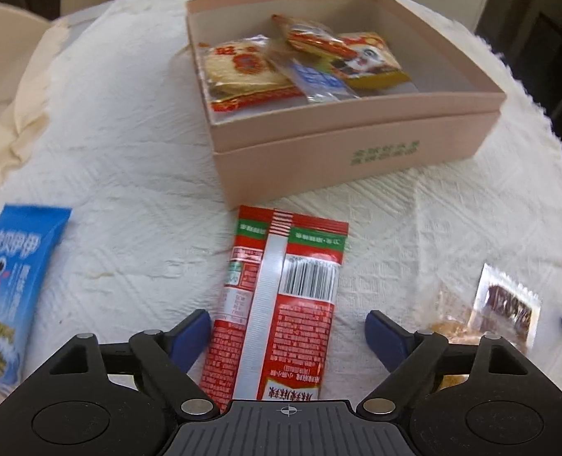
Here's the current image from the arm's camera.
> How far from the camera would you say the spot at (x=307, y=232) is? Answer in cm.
Approx. 17.1cm.
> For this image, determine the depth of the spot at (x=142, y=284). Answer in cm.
Approx. 16.2cm.
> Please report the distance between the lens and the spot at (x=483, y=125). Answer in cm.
Approx. 17.7cm.
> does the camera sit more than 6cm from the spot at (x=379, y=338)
Yep.
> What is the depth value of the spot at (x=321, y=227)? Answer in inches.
Approx. 6.8in.
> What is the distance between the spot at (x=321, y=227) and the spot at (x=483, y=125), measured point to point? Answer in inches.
Approx. 5.6in.
